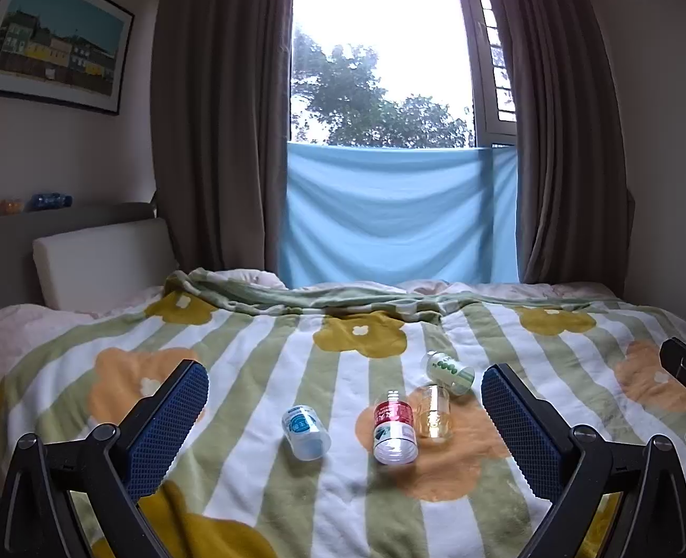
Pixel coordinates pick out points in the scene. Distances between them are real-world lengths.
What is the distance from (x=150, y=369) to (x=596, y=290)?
4.998ft

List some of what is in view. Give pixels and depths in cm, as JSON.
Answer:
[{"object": "headboard cushion", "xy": [100, 261], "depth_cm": 84.2}, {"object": "flowered blanket", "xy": [346, 518], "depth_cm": 32.4}, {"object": "blue cloth", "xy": [394, 216], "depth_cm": 137.2}, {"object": "red-label cup", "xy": [394, 426], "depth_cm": 43.6}, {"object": "green-label cup", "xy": [448, 372], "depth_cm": 58.5}, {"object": "blue-label cup", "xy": [305, 432], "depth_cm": 43.0}]

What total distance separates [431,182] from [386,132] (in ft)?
0.98

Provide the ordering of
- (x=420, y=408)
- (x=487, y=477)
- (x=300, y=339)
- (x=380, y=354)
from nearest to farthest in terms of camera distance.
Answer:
(x=487, y=477)
(x=420, y=408)
(x=380, y=354)
(x=300, y=339)

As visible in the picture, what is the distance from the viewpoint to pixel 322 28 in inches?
47.57

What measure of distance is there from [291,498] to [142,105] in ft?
5.03

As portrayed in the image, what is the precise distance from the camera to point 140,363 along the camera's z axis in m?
0.58

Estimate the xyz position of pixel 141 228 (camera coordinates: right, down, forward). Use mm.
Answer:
(-766, -185, 1059)

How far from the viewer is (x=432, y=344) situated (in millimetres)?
777

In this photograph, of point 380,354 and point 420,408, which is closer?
point 420,408

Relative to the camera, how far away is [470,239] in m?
1.38

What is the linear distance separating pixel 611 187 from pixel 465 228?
0.74 meters

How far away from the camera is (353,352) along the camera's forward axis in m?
0.76

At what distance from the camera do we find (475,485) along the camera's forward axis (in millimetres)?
358

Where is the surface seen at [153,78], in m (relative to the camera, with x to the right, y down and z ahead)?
(-0.848, -0.883, 1.068)

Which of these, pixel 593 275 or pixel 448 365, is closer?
pixel 448 365

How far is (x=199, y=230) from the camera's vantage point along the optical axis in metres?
1.28

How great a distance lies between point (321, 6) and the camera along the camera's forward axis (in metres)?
1.17
